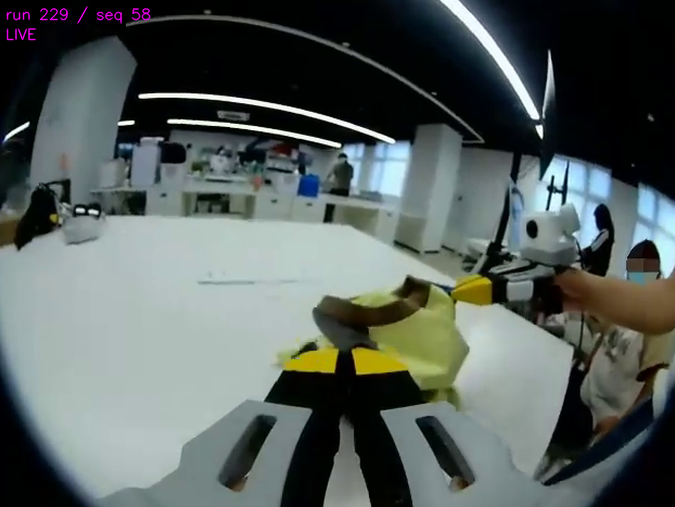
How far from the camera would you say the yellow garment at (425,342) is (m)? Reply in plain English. In camera coordinates, the yellow garment at (425,342) has a depth of 0.17 m.
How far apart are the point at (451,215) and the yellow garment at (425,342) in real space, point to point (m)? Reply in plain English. The real-world distance between the point at (451,215) and the yellow garment at (425,342) is approximately 5.00 m.
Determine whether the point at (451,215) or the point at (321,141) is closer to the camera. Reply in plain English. Of the point at (321,141) and the point at (451,215), the one nearer the lens is the point at (451,215).
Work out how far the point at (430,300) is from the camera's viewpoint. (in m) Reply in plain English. From the viewpoint of this photo, the point at (430,300) is 0.19 m away.
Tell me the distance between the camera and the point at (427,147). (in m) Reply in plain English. In this image, the depth of the point at (427,147) is roughly 3.94 m.
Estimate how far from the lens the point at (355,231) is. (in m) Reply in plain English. By my estimate, the point at (355,231) is 1.19 m from the camera.
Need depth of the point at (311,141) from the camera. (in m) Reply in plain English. The distance from the camera to the point at (311,141) is 5.65 m.
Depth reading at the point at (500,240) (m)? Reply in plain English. The range from the camera to the point at (500,240) is 0.71 m.
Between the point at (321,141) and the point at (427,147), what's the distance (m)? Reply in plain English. From the point at (321,141) to the point at (427,147) it is 2.94 m.
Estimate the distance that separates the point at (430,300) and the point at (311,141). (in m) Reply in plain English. The point at (430,300) and the point at (311,141) sit about 6.29 m from each other.
